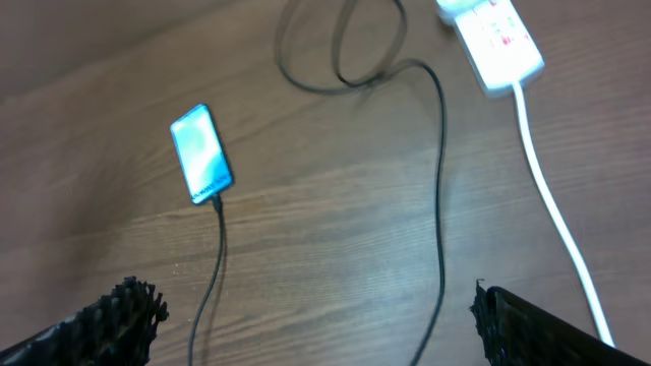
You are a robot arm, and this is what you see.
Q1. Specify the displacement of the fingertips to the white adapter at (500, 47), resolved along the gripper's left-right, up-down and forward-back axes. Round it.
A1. right by 20 centimetres, then up by 6 centimetres, then forward by 33 centimetres

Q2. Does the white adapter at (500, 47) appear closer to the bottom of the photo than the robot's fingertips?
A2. no

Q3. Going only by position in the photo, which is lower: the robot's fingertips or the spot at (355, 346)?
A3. the spot at (355, 346)

